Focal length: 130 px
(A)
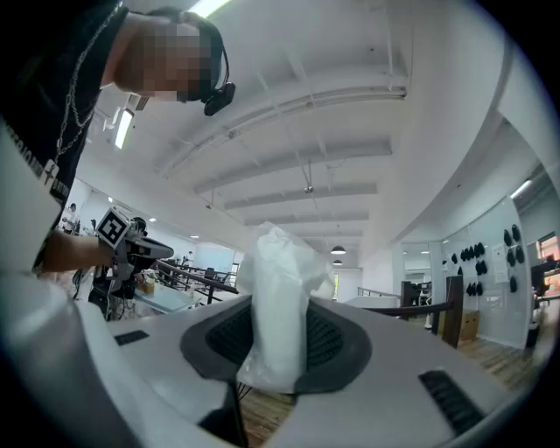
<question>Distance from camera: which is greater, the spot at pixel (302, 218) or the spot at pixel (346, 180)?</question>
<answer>The spot at pixel (302, 218).</answer>
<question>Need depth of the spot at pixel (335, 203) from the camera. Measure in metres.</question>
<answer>About 4.08 metres.</answer>
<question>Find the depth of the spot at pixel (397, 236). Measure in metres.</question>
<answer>About 2.13 metres.</answer>
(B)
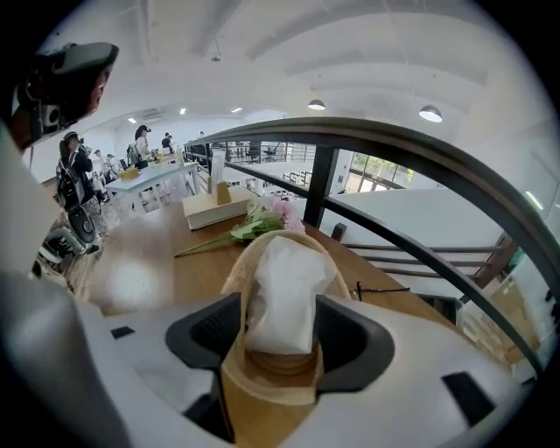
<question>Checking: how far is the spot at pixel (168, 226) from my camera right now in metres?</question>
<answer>About 0.35 metres.</answer>
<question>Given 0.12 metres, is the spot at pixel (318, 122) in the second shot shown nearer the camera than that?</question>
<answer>No.</answer>
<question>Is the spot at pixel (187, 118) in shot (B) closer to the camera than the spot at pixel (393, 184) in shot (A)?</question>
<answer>No.</answer>
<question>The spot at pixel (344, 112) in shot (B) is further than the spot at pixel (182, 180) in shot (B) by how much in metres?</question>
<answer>About 1.72 metres.</answer>
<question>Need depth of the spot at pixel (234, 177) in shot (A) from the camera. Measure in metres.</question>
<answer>About 3.29 metres.</answer>
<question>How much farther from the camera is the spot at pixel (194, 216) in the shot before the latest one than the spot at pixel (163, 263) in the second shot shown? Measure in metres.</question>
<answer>4.36 metres.</answer>
